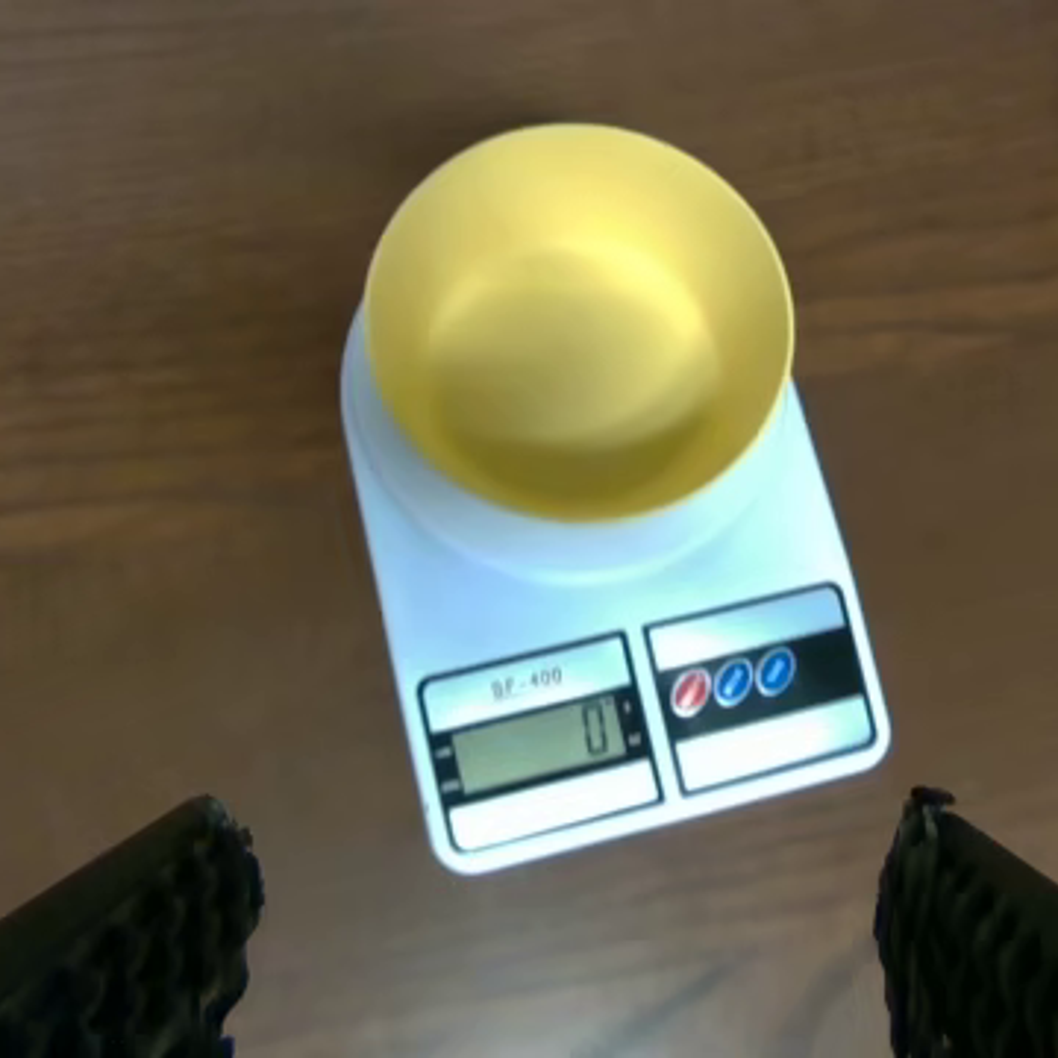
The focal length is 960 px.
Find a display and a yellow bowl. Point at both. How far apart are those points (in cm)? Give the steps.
Display: at (553, 739), depth: about 30.0 cm
Yellow bowl: at (580, 298), depth: about 30.8 cm
Offset across the image: about 14.1 cm
Depth offset = 30.8 - 30.0 = 0.8 cm
Distance = sqrt(offset across the image^2 + depth offset^2) = sqrt(14.1^2 + 0.8^2) = 14.1 cm
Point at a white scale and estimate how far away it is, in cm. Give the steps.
Pixel: (639, 689)
Opposite edges: (383, 605), (831, 505)
Size in pixels = sqrt((831 - 383)^2 + (605 - 505)^2) = 459 px
Physical size: about 15.1 cm
Depth = focal length * physical size / size in pixels = 960 * 15.1 / 459 = 31.6 cm
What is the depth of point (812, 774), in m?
0.308
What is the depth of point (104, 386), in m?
0.334
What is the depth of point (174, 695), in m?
0.312
